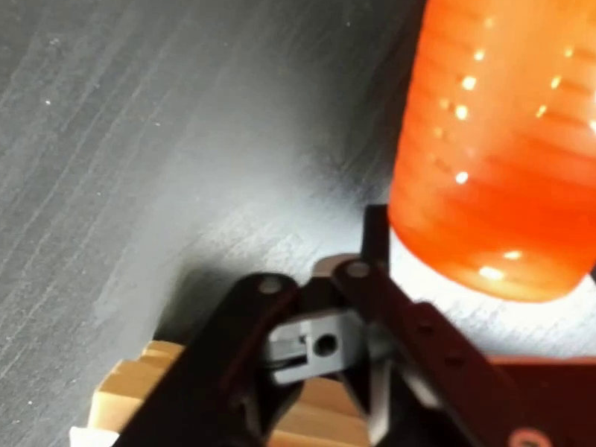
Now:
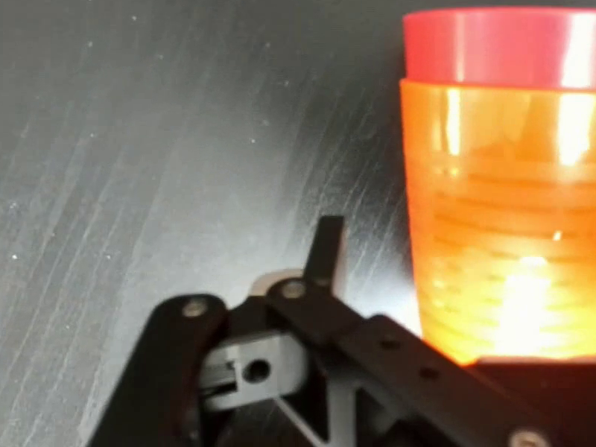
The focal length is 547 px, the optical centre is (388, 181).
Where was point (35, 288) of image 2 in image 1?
[67, 143]
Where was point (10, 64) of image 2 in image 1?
out of view
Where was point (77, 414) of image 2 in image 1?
[96, 289]
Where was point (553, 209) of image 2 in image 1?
moved
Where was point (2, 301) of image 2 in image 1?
[27, 150]
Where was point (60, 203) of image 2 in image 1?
[111, 50]
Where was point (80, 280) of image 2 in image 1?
[120, 144]
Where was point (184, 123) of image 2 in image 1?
out of view
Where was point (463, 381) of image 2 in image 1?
on the gripper
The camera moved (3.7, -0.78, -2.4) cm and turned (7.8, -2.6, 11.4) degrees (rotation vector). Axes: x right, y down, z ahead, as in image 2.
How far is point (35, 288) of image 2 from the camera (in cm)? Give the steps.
Match in image 1: (67, 143)
Lens distortion: small
Without the rotation = (67, 143) rotated by (-7.8, 2.6, -11.4) degrees = (103, 278)
Disparity in x = 103 - 35 = 68 px
Pixels from centre = 103 - 388 = -285 px
Depth = (focal length · move right - pixels from centre · move ahead) / disparity = (547 · 3.7 - (-285) · (-2.4)) / 68 = (2023.9 - 684) / 68 = 1339.9 / 68 = 19.7 cm
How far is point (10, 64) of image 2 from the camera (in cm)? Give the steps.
Match in image 1: out of view, so can't triangulate
Depth by eye ≈ 19.0 cm
